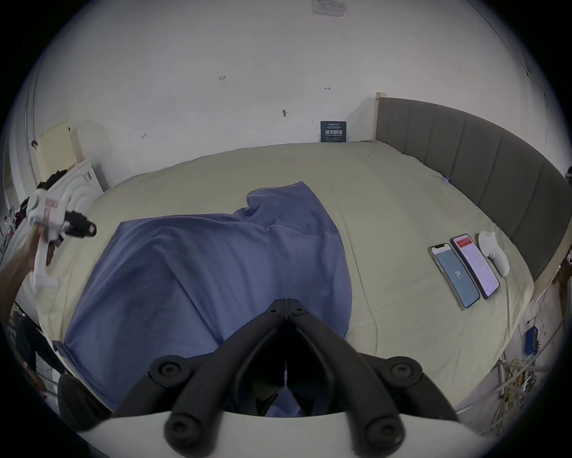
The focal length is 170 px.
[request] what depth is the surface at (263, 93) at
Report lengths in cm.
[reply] 77.1
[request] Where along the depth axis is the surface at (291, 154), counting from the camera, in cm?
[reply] 68.9
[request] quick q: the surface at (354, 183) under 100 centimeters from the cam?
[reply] Yes.
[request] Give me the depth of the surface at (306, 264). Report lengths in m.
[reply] 0.237
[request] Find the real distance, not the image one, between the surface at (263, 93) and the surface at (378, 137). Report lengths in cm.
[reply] 73.8
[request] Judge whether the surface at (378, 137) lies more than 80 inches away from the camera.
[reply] No.
